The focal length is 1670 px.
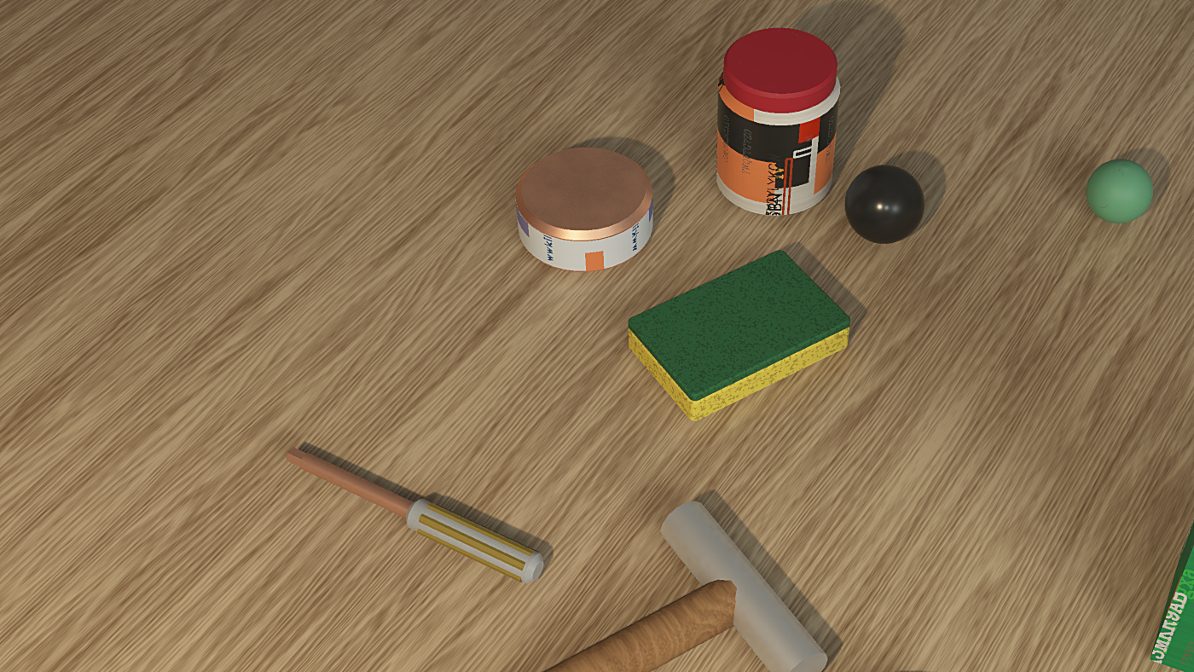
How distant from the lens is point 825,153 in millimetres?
1032

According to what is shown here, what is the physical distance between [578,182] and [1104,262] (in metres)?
0.326

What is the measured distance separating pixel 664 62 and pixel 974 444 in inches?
15.17

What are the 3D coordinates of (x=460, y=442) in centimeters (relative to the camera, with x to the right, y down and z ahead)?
(-7.7, 6.0, 94.2)

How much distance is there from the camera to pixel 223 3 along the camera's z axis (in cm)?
123.6

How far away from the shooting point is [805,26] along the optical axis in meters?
1.194

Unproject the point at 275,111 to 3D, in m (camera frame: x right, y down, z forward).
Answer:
(-0.221, -0.154, 1.148)

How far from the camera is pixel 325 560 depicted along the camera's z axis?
2.917 feet

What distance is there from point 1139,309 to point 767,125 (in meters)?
0.247

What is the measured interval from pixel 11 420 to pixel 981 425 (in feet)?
1.817

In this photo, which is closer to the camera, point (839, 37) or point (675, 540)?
point (675, 540)

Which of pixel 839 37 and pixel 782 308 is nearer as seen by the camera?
pixel 782 308

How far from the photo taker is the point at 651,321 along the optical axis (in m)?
0.968

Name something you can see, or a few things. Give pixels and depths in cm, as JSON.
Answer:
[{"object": "sponge", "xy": [738, 333], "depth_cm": 95.9}, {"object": "jar", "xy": [777, 121], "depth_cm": 99.8}]

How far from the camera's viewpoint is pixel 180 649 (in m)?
0.854

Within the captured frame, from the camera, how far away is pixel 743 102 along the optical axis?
1.001m

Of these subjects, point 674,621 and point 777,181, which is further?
point 777,181

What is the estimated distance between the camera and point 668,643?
822 millimetres
